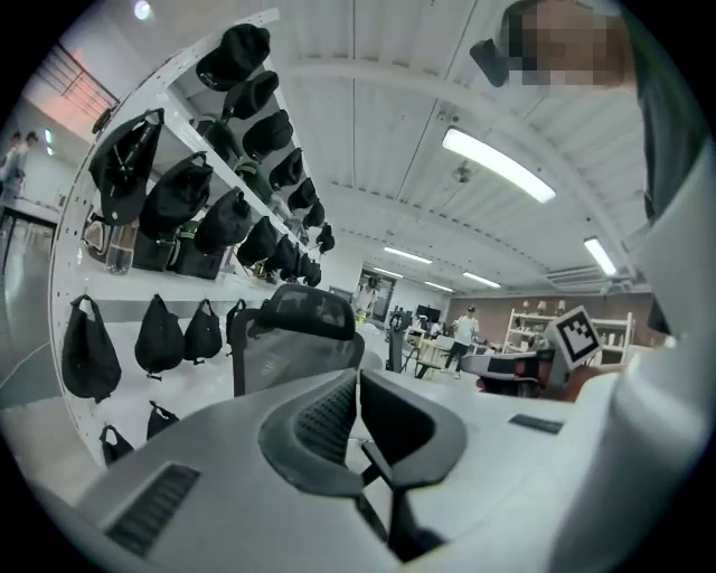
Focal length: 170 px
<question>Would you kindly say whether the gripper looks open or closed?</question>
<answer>Closed, or nearly so.</answer>
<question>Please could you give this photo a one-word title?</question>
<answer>Workshop</answer>
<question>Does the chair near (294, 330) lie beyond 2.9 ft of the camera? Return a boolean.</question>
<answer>false</answer>
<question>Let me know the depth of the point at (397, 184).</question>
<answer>~7.5 ft</answer>
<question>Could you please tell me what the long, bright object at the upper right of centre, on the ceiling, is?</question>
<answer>It is a ceiling light.</answer>
